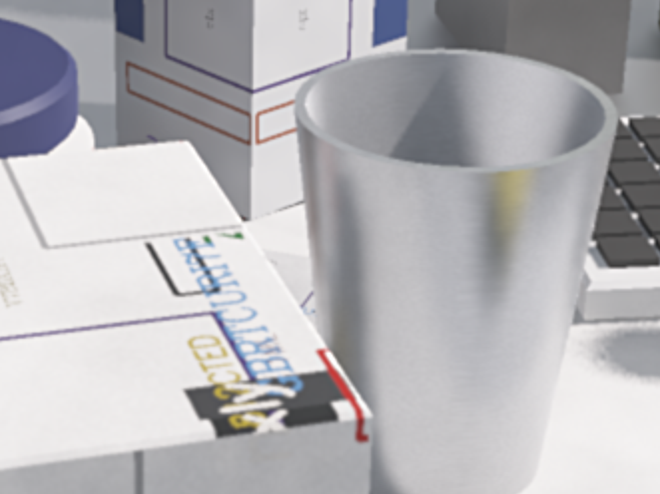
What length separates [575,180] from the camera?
1.714ft

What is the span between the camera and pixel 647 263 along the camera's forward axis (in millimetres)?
666

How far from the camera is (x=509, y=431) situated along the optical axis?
0.556 meters

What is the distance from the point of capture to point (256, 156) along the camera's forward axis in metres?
0.711

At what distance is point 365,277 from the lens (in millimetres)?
533

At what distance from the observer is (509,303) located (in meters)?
0.532
